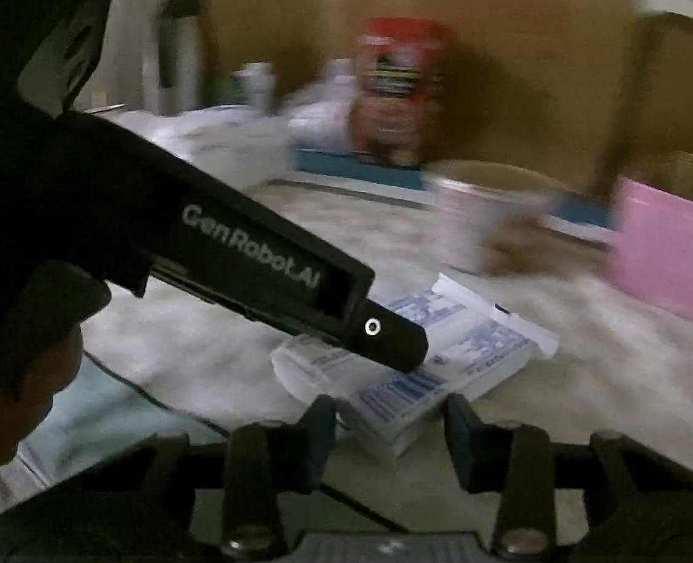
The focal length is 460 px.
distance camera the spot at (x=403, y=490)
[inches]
5.5 in
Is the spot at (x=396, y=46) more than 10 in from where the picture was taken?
yes
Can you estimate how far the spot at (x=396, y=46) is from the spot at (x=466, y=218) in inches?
12.9 in
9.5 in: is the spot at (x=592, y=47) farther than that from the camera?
yes
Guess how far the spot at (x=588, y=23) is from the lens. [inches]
17.8 in
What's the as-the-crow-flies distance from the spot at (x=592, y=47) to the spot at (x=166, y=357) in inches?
22.5 in
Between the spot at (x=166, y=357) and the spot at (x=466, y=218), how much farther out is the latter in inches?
2.2 in
